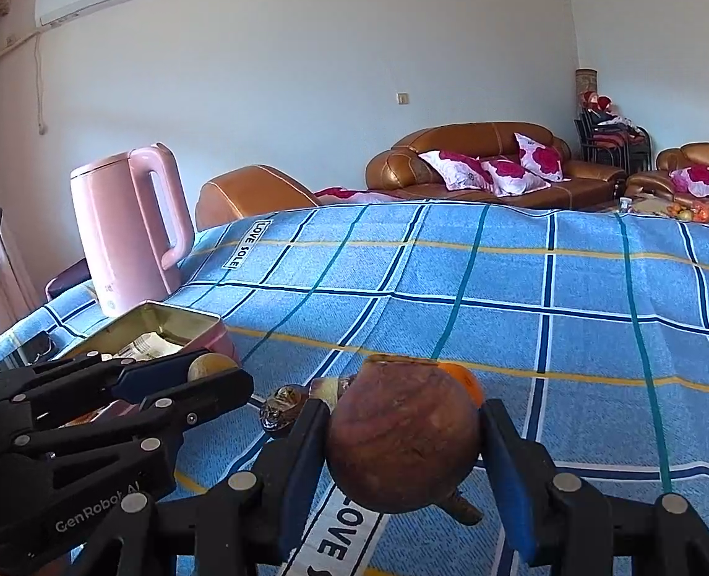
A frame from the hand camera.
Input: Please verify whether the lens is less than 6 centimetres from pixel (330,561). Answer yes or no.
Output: no
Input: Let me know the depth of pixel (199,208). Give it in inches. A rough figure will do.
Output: 63 inches or so.
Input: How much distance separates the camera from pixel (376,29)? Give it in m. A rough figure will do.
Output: It's about 2.33 metres away.
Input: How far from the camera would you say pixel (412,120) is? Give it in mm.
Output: That's 2690 millimetres.
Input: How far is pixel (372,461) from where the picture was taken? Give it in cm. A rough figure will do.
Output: Close to 9 centimetres.
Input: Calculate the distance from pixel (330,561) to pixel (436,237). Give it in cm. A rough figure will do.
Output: I get 33 centimetres.
